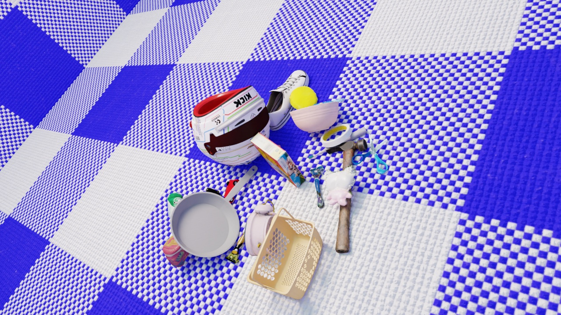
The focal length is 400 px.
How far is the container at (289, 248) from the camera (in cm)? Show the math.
Edges: (306, 221), (275, 292)
Actual size across the line of sight ≈ 18.8 cm
Size in pixels = √((306 − 275)² + (292 − 221)²) = 77 px
Depth = focal length × actual size / size in pixels = 400 × 18.8 / 77 = 97.7 cm
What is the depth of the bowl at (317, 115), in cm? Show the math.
Edges: (292, 119), (338, 106)
Actual size across the line of sight ≈ 14.7 cm
Size in pixels = √((338 − 292)² + (119 − 106)²) = 48 px
Depth = focal length × actual size / size in pixels = 400 × 14.7 / 48 = 122.5 cm
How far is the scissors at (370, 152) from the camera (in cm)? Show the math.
Edges: (384, 139), (384, 174)
Actual size across the line of sight ≈ 9.4 cm
Size in pixels = 174 − 139 = 35 px
Depth = focal length × actual size / size in pixels = 400 × 9.4 / 35 = 107.4 cm
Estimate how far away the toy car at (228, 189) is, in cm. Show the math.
Edges: (236, 179), (231, 204)
Actual size across the line of sight ≈ 8.2 cm
Size in pixels = √((236 − 231)² + (204 − 179)²) = 25 px
Depth = focal length × actual size / size in pixels = 400 × 8.2 / 25 = 131.2 cm
